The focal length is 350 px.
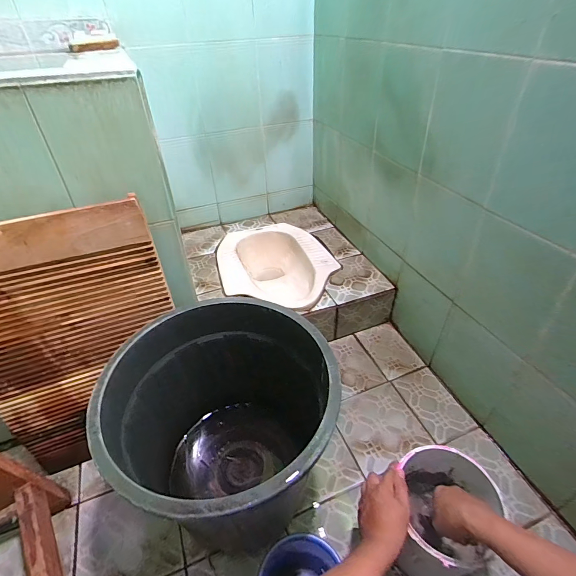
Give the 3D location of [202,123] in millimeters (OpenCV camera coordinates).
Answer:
(-290, -559, 1183)

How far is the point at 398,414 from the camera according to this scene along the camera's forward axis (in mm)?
923

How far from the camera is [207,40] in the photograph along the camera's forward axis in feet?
3.48

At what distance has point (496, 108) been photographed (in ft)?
2.21

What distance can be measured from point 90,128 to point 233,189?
2.588ft

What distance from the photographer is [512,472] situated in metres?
0.82

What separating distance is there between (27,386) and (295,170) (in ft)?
3.66

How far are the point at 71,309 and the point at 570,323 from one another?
965 mm

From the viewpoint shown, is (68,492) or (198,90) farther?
(198,90)

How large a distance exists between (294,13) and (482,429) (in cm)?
135.4

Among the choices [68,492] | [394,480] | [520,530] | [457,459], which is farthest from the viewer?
[68,492]

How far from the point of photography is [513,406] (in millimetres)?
796

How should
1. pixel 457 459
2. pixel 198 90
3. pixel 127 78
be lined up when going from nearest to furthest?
1. pixel 127 78
2. pixel 457 459
3. pixel 198 90

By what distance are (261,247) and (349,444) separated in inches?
29.40

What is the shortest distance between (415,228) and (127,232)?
69.8 centimetres

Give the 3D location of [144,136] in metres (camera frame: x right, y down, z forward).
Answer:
(-0.248, -0.261, 0.599)

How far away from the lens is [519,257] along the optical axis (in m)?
0.71

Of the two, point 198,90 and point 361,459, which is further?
point 198,90

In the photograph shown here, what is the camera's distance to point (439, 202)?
840mm

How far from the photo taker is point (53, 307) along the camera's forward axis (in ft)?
2.08

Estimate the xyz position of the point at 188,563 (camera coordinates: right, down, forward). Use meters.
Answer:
(-0.198, 0.547, 0.687)

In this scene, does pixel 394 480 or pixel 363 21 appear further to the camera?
pixel 363 21

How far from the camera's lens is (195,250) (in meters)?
1.24
